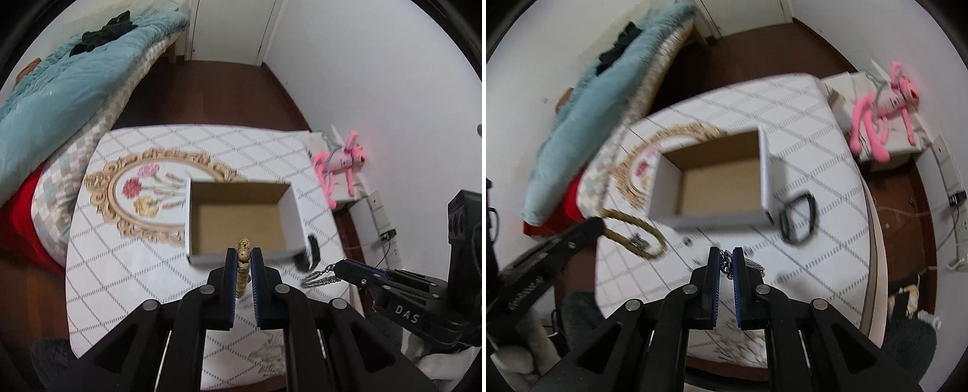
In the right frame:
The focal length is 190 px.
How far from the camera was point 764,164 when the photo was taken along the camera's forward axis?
0.709 feet

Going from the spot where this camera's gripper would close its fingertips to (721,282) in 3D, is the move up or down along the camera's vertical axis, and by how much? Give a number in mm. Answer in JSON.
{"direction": "down", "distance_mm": 80}

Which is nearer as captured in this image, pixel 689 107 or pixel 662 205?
pixel 662 205

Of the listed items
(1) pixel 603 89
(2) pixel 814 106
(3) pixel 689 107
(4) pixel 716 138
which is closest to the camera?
(4) pixel 716 138

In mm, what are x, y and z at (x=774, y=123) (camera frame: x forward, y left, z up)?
(314, -90, 151)

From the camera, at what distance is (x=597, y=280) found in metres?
0.36

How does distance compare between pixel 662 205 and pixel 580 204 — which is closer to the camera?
pixel 662 205

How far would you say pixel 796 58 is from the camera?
969mm

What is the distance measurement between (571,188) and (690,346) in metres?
0.57

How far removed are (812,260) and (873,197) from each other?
58.5 cm

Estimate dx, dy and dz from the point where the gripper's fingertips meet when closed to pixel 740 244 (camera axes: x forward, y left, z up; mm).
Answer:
(140, -20, -22)

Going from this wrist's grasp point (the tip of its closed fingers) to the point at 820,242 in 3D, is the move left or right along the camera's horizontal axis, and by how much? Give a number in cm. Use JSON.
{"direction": "right", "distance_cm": 12.8}

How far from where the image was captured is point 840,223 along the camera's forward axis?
0.22 m

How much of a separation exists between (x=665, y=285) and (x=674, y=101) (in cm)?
135.6

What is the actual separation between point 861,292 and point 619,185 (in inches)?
21.61

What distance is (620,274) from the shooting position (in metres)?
0.34

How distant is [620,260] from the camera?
1.142ft

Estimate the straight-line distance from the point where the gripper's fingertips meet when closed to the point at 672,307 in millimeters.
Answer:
69

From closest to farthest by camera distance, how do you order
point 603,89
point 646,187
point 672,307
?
point 672,307 → point 646,187 → point 603,89

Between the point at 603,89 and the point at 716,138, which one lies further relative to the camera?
the point at 603,89

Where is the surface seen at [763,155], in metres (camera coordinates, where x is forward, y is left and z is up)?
(0.220, -0.046, 0.061)

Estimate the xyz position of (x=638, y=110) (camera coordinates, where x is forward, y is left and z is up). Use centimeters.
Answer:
(60.0, 34.0, 37.0)

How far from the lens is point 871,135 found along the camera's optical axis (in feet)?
1.41

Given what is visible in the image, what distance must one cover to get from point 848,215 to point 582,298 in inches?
23.30

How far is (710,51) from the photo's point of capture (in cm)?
141.1

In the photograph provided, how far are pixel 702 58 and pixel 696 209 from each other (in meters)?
1.81

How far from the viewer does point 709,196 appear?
313 millimetres
